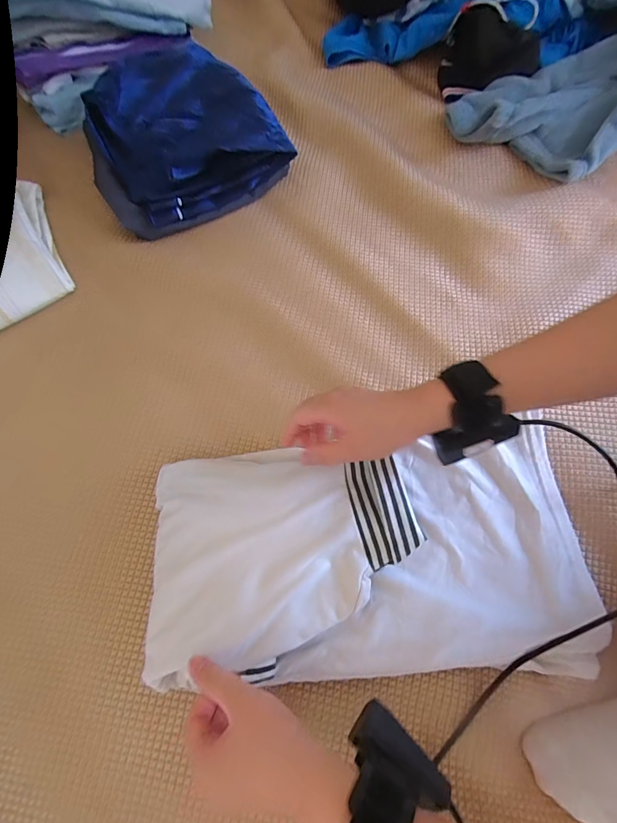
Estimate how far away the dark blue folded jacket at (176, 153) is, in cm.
53.9
